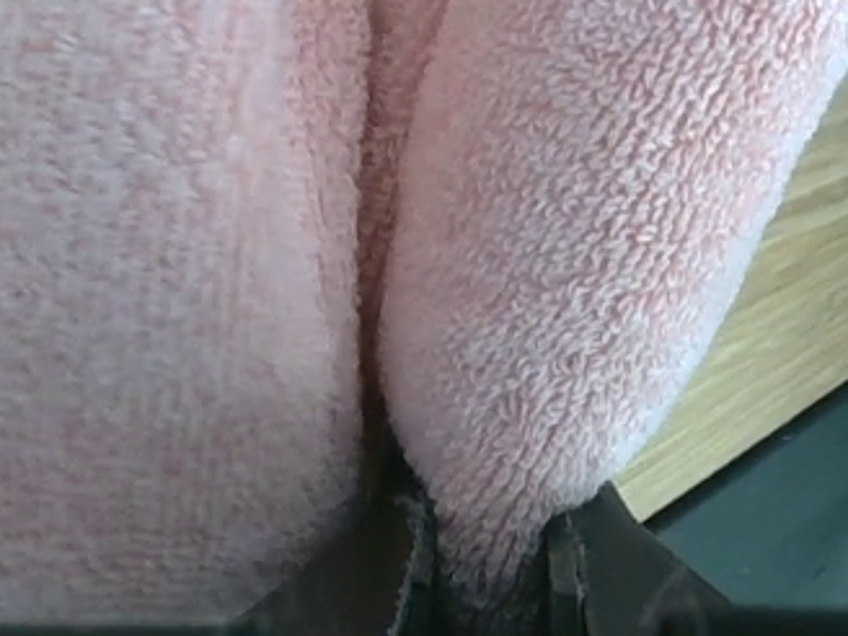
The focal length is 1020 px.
From the jaws, how far left or right is the towel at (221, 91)? Answer in a sentence.
Answer:
My estimate is 27 millimeters to the left.
From where this photo was taken, how far away is the towel? Tell me briefly.
Answer:
103 millimeters.
